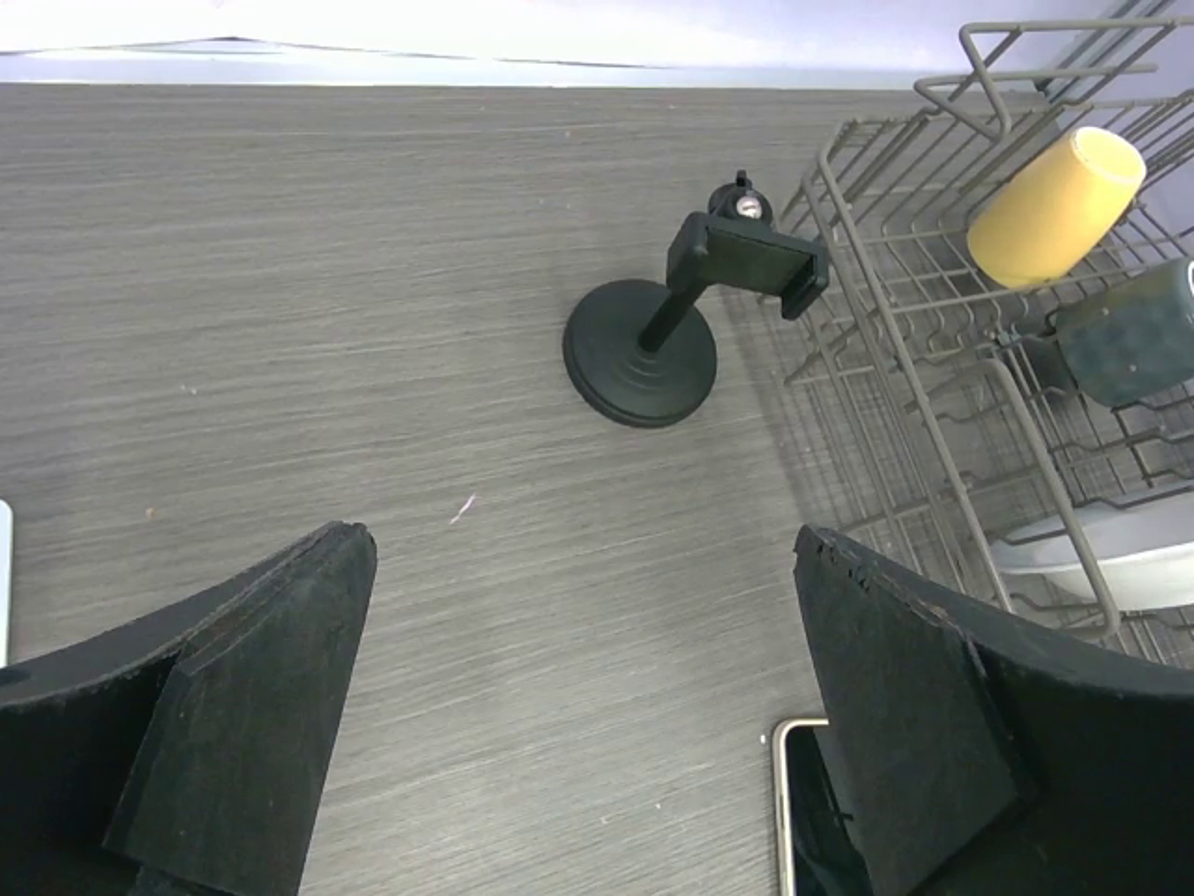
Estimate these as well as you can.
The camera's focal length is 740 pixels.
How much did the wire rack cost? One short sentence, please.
I can't tell what the rack cost from a photo.
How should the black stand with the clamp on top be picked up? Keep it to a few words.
Grip its upright stem, lift gently
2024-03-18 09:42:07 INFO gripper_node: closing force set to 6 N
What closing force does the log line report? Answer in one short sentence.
The closing force was set to 6 N.
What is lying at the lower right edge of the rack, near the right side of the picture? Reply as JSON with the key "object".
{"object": "white dish"}
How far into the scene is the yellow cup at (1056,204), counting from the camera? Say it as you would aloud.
Five hundred twenty millimetres
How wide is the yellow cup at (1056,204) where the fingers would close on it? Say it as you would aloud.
Seventy-nine millimetres
